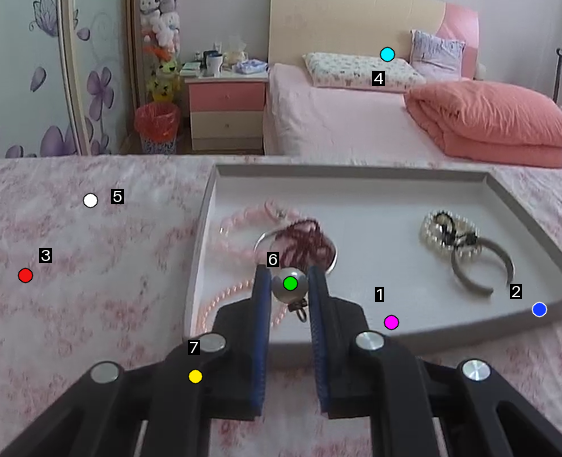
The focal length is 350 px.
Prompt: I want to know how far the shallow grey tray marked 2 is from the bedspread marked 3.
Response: 42.0cm

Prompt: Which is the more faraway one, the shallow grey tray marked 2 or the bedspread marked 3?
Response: the bedspread

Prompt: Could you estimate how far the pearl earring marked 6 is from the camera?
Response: 12.4cm

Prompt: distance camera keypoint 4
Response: 198.8cm

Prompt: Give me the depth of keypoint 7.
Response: 6.8cm

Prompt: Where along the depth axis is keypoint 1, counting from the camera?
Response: 24.2cm

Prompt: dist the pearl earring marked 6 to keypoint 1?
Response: 15.0cm

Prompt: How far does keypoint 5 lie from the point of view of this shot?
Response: 34.1cm

